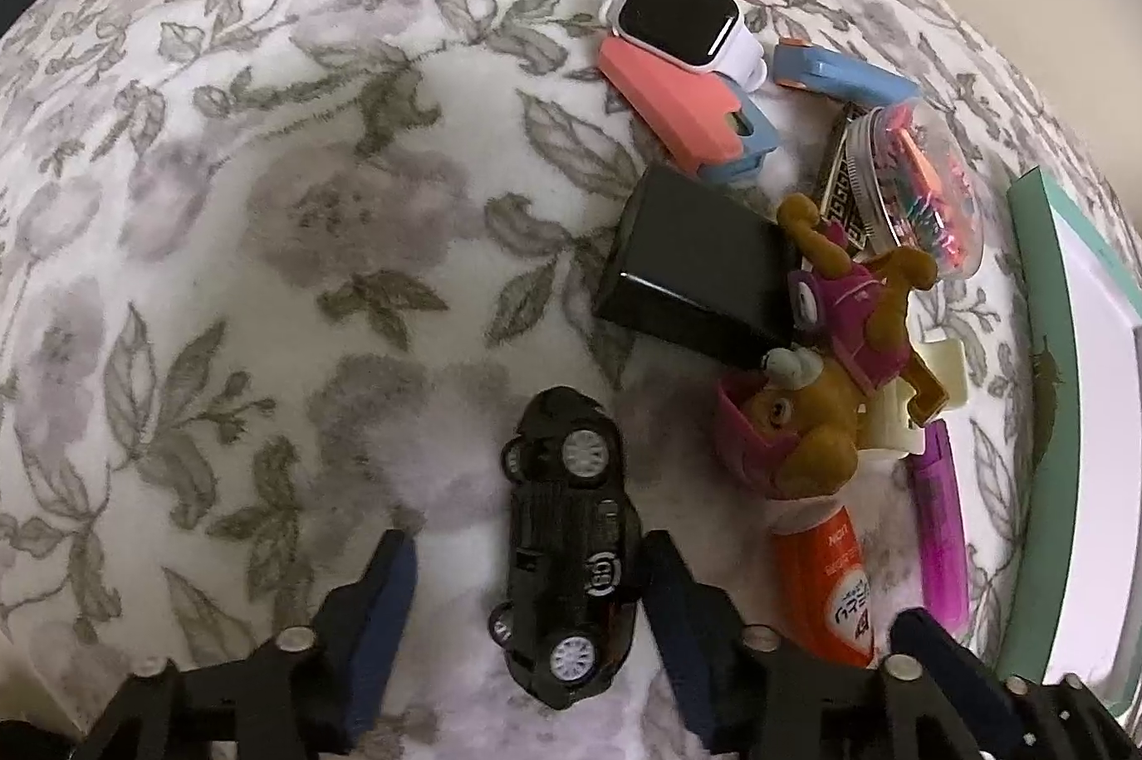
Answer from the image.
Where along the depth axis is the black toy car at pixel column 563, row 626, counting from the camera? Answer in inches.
4.0in.
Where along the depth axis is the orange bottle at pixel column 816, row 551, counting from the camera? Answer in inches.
4.6in.
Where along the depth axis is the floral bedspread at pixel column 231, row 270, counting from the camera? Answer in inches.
5.5in.
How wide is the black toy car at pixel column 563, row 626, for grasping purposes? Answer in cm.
2.9cm.
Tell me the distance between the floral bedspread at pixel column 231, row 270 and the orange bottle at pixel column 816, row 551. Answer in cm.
19.2cm.
